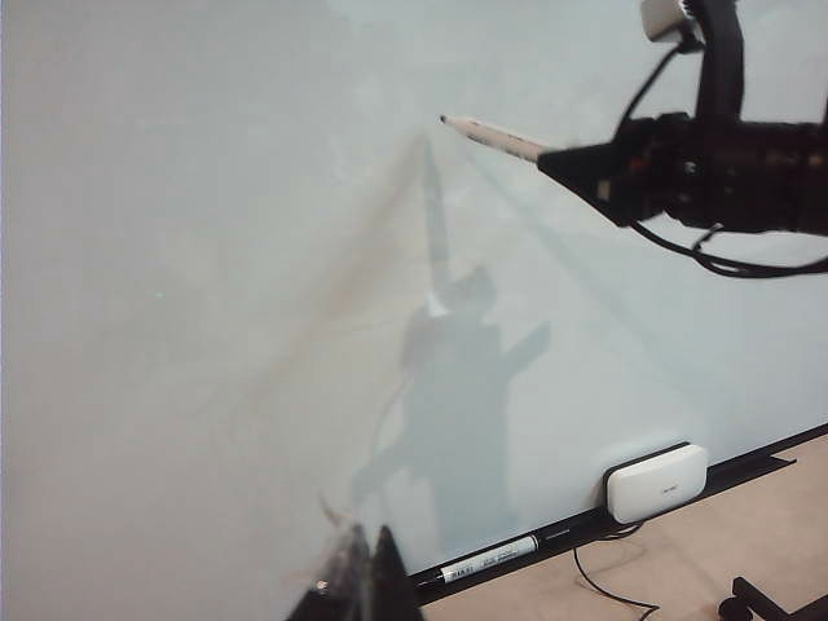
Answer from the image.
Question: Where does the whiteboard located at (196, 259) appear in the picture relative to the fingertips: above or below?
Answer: above

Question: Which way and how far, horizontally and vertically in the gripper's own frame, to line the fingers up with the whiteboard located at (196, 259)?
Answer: 6.4 inches to the left and 3.8 inches down

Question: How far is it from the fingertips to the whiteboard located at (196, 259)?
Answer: approximately 15.0 inches

